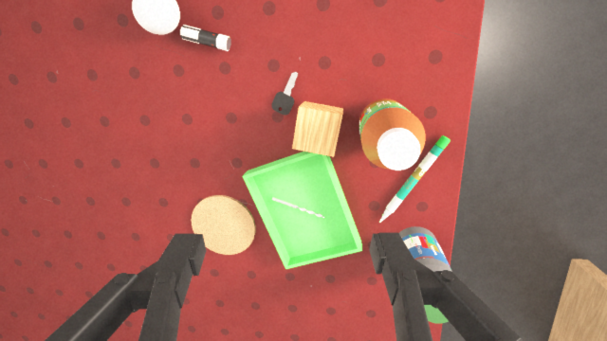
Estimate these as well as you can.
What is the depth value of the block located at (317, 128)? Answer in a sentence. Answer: The depth of the block located at (317, 128) is 0.298 metres.
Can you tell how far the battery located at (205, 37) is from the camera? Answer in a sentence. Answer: The range from the camera to the battery located at (205, 37) is 0.311 metres.
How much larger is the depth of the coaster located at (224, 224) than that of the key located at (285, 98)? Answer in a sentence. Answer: How much farther the coaster located at (224, 224) is than the key located at (285, 98) from the camera: 0.065 metres.
